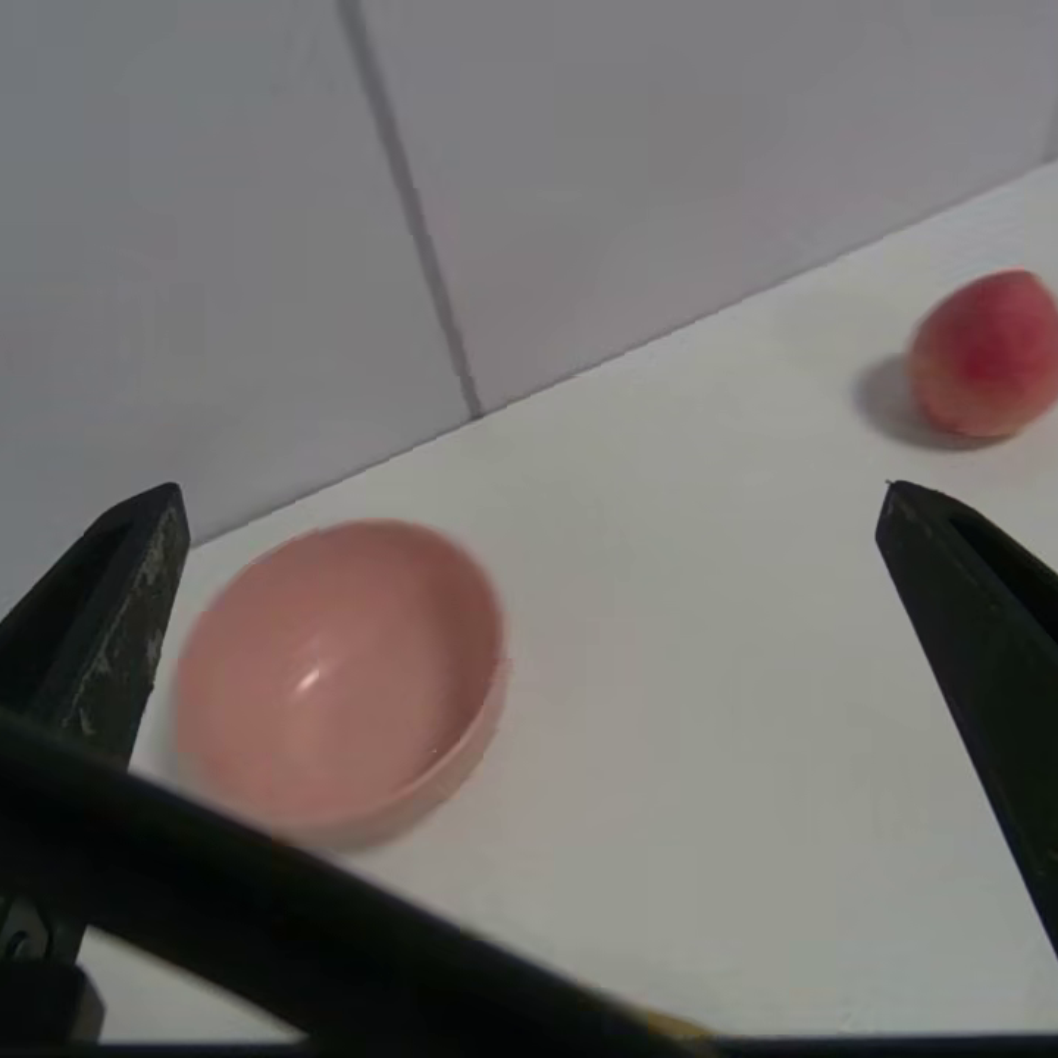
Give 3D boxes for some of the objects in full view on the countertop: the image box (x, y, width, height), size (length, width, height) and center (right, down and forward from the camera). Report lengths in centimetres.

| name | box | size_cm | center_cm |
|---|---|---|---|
| pink bowl | [175, 520, 330, 326] | [15.0, 14.5, 5.8] | [-7.9, 7.1, 44.3] |

